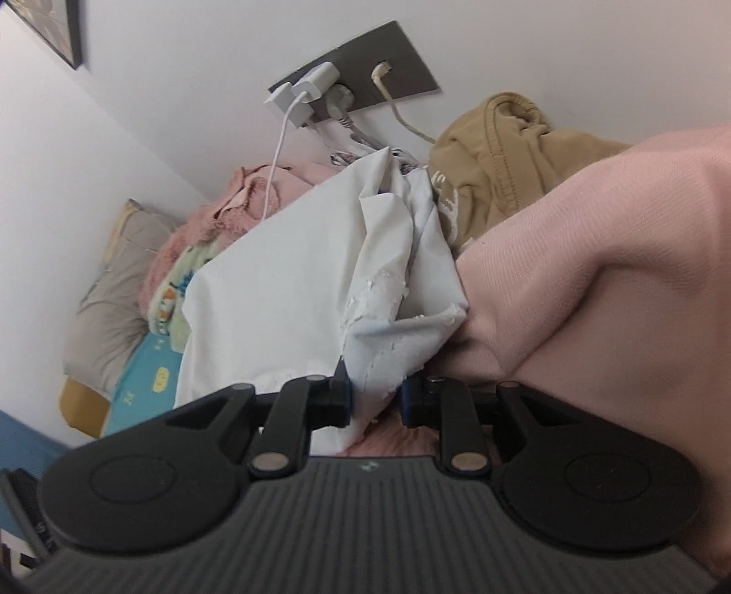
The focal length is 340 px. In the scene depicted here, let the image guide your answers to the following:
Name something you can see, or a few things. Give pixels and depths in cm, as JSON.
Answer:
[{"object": "white garment", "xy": [293, 283], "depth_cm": 23.3}, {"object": "tan garment", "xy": [503, 174], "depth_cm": 18.8}, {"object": "pink garment", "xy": [594, 274], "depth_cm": 8.0}, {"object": "grey pillow", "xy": [114, 297], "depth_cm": 89.4}]

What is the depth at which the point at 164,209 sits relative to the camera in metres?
1.132

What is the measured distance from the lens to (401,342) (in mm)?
109

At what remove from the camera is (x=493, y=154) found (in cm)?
19.4

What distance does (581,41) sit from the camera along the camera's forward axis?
172 millimetres

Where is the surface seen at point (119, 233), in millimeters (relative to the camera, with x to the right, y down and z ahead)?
(-900, -174, 961)

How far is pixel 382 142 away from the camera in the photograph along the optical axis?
0.413 m

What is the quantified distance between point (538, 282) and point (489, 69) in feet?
0.819

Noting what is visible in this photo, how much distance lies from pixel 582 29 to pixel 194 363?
1.411ft

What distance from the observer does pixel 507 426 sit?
7.3cm

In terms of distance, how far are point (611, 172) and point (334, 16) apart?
319mm

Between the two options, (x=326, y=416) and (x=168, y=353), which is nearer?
(x=326, y=416)

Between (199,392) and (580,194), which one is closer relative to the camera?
(580,194)

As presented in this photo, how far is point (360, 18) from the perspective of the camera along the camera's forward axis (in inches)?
10.19

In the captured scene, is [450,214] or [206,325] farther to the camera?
[206,325]

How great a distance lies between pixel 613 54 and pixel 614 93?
3.7 centimetres

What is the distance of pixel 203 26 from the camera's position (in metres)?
0.343

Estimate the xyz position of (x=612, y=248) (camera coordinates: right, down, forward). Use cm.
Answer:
(6.4, -0.9, 7.3)
